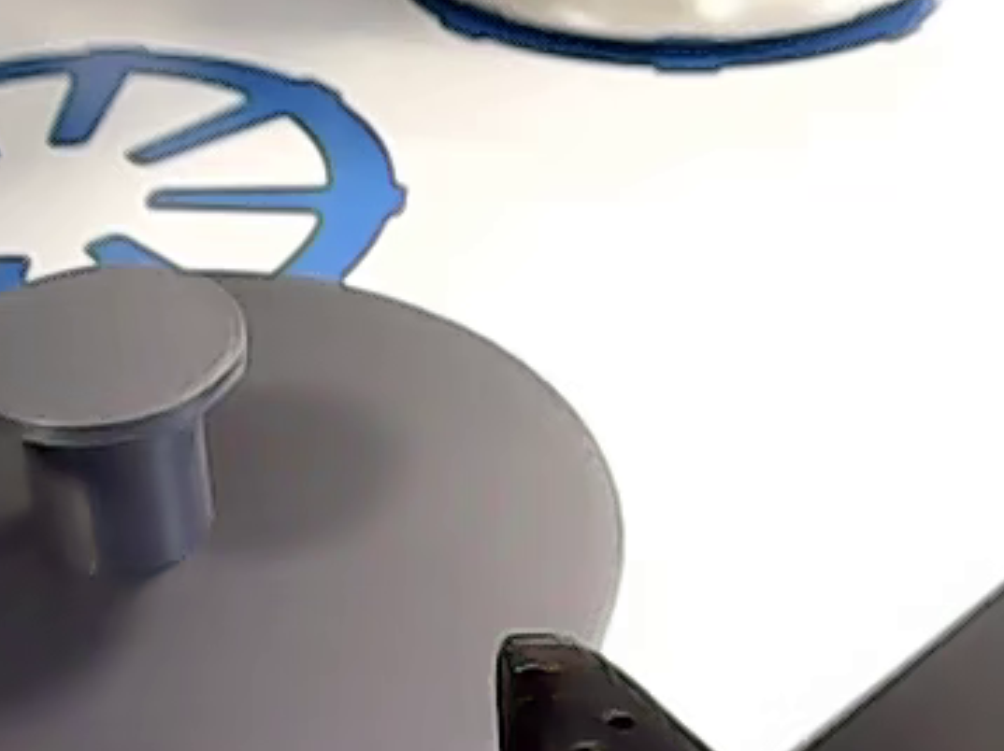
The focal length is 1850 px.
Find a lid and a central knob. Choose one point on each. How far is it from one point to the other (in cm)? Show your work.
Lid: at (298, 508), depth ≈ 17.6 cm
Central knob: at (102, 362), depth ≈ 16.1 cm
Gap across the image ≈ 2.2 cm
Depth gap = 17.6 − 16.1 = 1.5 cm
Straight-line distance = √(gap across the image² + depth gap²) = √(2.2² + 1.5²) = 2.7 cm
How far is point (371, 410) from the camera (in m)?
0.19
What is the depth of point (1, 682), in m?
0.16
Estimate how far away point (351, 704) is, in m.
0.15
